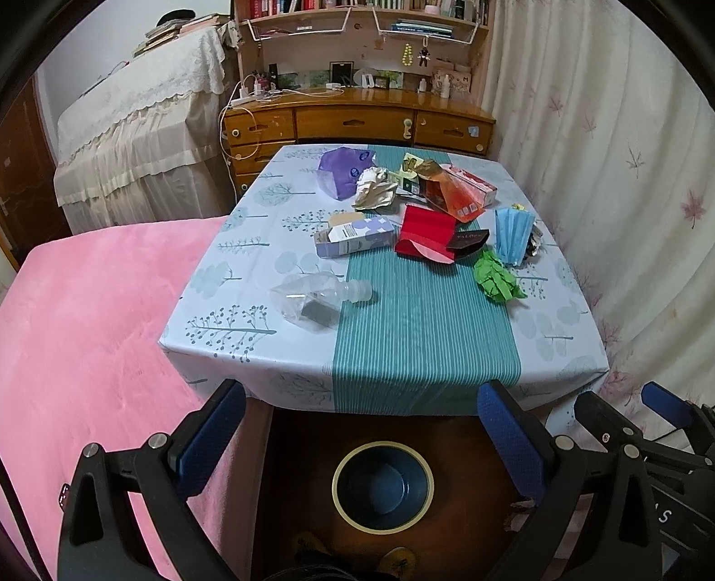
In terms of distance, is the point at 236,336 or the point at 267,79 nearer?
the point at 236,336

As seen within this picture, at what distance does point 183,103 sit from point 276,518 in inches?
65.31

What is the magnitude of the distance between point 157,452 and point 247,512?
0.52m

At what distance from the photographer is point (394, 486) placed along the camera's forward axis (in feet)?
2.34

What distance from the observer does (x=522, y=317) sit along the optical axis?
34.5 centimetres

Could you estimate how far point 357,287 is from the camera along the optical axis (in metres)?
0.34

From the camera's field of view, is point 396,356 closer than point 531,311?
Yes

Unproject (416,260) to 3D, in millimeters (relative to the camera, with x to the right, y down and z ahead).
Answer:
(88, -45, 412)

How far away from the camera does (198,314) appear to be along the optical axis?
1.110 ft

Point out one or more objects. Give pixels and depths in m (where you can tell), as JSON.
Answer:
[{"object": "orange packet", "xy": [452, 191], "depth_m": 0.474}, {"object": "tablecloth", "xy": [423, 323], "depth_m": 0.338}, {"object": "purple pouch", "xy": [343, 171], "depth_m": 0.504}, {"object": "crushed clear plastic bottle", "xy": [321, 297]}, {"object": "scrunched beige paper ball", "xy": [377, 189], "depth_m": 0.476}, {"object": "lilac carton", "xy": [353, 236], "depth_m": 0.391}]

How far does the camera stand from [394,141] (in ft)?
3.47

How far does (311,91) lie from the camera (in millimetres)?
1109

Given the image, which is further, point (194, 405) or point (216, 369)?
point (194, 405)

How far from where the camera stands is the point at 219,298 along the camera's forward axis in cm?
35.7

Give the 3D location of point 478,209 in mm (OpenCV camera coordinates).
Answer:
(242, -166, 511)

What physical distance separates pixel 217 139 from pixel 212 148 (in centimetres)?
5.7

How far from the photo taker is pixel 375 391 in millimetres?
325

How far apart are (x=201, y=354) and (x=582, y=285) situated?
2.635 ft
